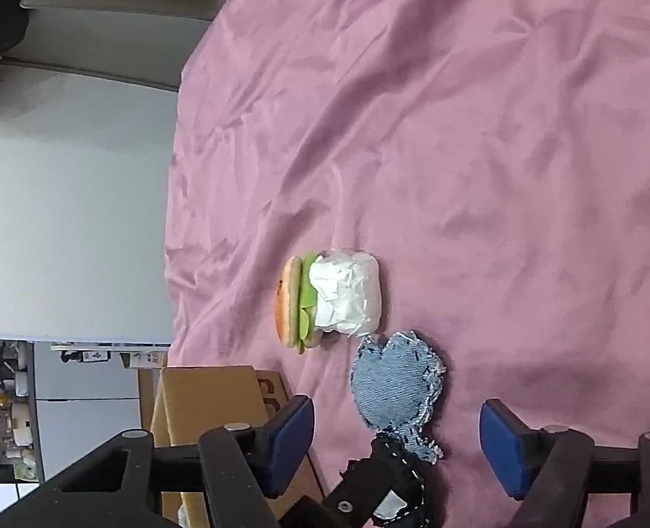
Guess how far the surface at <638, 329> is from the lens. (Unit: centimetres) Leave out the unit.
12.8

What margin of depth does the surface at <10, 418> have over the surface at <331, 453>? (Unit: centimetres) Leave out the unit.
177.6

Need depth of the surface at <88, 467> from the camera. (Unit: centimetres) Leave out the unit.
7.7

